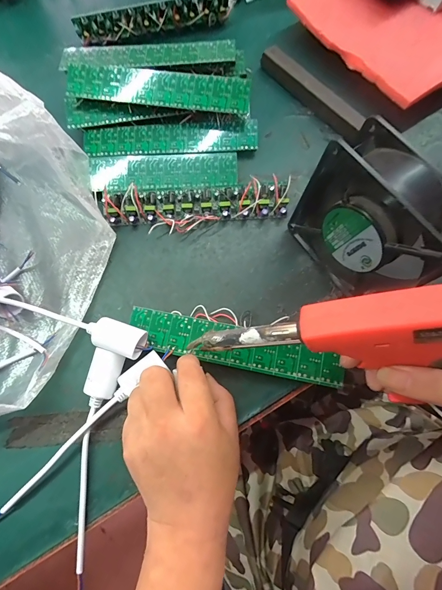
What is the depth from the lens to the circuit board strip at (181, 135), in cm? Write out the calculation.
Opposite edges: (83, 142), (258, 134)
Real size across the view ≈ 20.6 cm
Size in the image = √((258 - 83)² + (142 - 134)²) = 175 px
Focal length ≈ 300 px
Depth = focal length · real size / size in the image = 300 · 20.6 / 175 = 35.3 cm
